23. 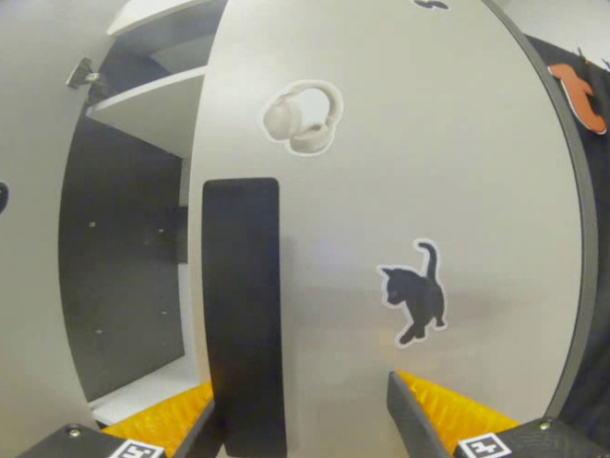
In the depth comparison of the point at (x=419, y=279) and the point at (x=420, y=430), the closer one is the point at (x=420, y=430).
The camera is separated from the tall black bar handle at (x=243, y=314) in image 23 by 10.8 centimeters.
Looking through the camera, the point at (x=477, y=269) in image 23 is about 13.2 centimeters away.
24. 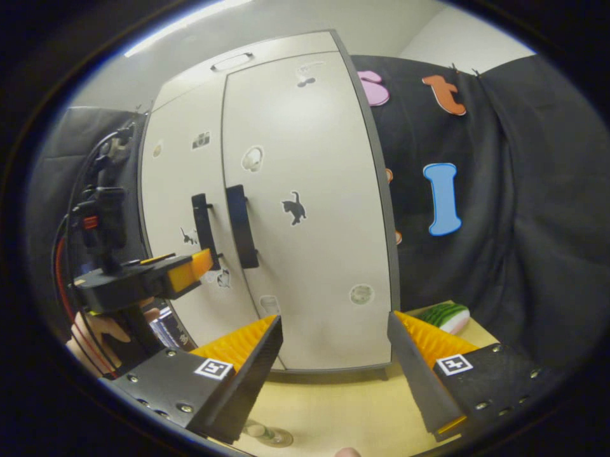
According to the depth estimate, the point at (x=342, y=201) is 29.9 centimeters from the camera.
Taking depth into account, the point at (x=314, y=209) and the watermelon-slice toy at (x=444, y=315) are 49.9 centimeters apart.
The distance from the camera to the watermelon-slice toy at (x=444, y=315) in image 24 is 42.3 centimeters.
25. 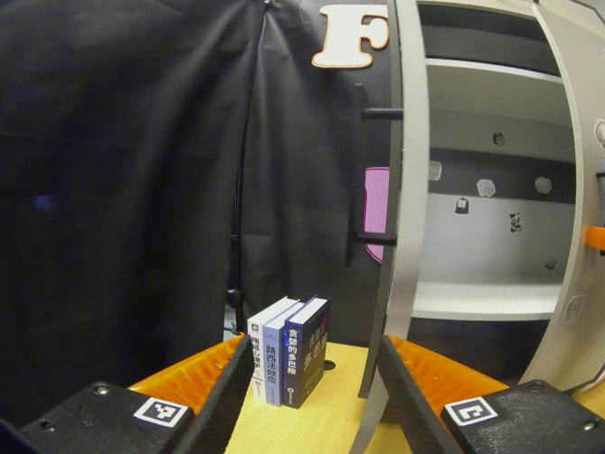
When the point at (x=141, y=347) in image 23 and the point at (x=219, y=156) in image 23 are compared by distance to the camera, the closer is the point at (x=219, y=156) in image 23.
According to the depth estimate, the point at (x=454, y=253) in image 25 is 61.5 centimeters from the camera.
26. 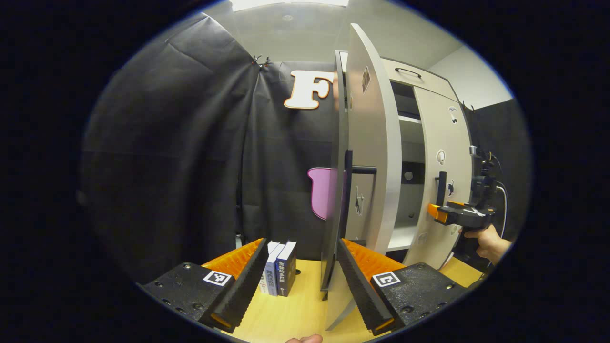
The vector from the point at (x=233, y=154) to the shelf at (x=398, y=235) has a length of 77.8 centimeters.
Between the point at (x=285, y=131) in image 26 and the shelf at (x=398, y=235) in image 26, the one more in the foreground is the shelf at (x=398, y=235) in image 26.
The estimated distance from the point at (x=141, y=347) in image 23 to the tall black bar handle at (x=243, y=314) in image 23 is 39.0 centimeters.
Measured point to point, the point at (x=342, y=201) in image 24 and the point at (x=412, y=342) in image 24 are 24.5 centimeters apart.
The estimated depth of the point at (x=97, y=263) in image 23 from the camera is 31.4 centimeters.
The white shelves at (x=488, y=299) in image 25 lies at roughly 42.9 centimeters from the camera.
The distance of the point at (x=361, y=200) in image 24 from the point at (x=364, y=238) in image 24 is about 6.7 centimeters.
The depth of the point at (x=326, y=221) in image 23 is 14.2 centimeters.
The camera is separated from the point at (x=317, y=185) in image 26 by 70.2 centimeters.
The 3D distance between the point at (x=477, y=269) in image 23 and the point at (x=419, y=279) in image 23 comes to 3.4 centimeters.
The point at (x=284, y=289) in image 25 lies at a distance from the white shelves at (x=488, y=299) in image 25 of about 56.1 centimeters.
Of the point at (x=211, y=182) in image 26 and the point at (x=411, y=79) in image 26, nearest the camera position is the point at (x=411, y=79) in image 26.
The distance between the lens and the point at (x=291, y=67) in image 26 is 70.5 centimeters.
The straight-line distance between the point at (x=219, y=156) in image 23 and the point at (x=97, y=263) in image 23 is 29.2 centimeters.
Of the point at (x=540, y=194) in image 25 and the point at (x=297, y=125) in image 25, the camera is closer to the point at (x=540, y=194) in image 25.
